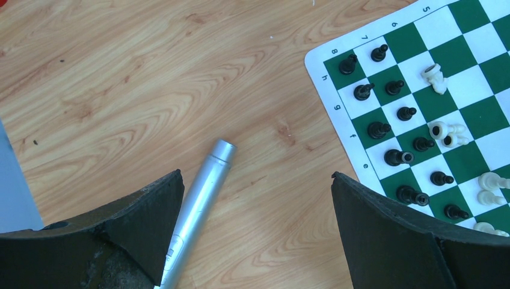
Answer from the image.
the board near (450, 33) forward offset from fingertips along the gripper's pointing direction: 0.201 m
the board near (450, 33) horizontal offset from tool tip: 0.215 m right
